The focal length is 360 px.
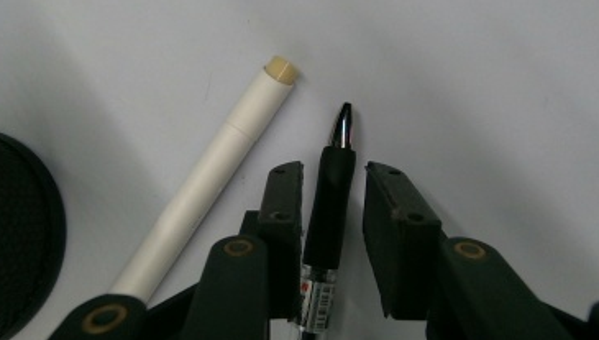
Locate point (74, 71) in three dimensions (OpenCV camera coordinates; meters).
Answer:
(-0.088, -0.039, 0.138)

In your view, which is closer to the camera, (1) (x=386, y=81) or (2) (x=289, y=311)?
(2) (x=289, y=311)

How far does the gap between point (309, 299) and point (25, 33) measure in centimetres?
15.2

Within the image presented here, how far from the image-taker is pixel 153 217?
12.8 cm

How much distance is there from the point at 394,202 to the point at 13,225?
11.6 centimetres

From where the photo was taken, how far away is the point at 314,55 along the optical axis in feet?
0.432

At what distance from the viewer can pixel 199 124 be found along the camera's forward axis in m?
0.132

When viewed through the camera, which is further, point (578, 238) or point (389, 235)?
point (578, 238)

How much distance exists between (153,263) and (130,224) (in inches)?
0.84

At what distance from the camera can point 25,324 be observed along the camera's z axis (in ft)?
0.413

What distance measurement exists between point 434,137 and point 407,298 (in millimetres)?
68

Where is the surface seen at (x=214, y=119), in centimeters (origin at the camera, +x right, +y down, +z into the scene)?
(-3.1, -1.9, 13.1)

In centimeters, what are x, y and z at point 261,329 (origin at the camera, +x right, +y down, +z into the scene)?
(-0.5, 2.2, 5.0)

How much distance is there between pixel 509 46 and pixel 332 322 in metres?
0.115

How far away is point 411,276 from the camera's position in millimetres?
73

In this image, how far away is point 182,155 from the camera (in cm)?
13.0

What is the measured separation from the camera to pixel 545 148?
0.397 ft

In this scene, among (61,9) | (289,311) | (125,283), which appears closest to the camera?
(289,311)

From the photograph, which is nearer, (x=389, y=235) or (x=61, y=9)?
(x=389, y=235)

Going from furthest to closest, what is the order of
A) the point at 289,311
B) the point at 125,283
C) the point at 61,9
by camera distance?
the point at 61,9, the point at 125,283, the point at 289,311

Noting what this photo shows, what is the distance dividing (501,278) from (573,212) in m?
0.081

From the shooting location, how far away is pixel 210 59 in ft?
0.441

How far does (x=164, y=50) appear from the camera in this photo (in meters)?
0.136
